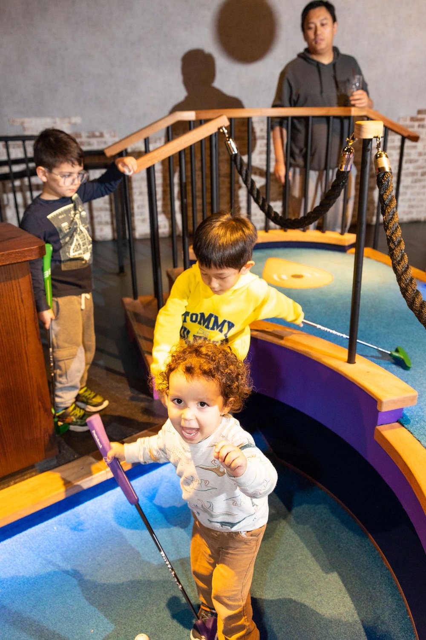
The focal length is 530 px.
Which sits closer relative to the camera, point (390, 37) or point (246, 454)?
point (246, 454)

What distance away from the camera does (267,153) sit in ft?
11.6

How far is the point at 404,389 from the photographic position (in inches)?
70.7

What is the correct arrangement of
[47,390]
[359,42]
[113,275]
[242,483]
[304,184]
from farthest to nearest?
[359,42] > [113,275] > [304,184] > [47,390] > [242,483]

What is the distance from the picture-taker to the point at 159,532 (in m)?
2.08

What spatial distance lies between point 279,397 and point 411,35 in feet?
16.9

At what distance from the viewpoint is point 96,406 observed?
251cm

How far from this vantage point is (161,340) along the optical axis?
194 cm

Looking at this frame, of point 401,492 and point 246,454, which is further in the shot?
point 401,492

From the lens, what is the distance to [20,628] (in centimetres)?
171

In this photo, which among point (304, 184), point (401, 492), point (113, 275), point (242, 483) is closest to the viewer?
point (242, 483)

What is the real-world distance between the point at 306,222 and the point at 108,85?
361 cm

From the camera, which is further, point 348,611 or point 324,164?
point 324,164

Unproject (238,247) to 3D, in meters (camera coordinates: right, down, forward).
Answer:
(0.09, -0.25, 1.80)

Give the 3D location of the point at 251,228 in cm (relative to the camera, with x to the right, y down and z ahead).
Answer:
(14, -33, 189)

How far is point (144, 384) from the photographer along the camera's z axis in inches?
108

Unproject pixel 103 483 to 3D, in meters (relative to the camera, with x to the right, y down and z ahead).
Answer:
(-0.45, 0.67, 2.19)

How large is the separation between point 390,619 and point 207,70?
5075mm

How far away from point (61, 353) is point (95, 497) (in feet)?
2.09

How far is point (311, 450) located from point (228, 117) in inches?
75.0

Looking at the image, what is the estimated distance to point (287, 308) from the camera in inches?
81.1

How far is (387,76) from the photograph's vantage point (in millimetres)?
5789

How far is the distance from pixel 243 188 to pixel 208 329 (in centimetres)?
422
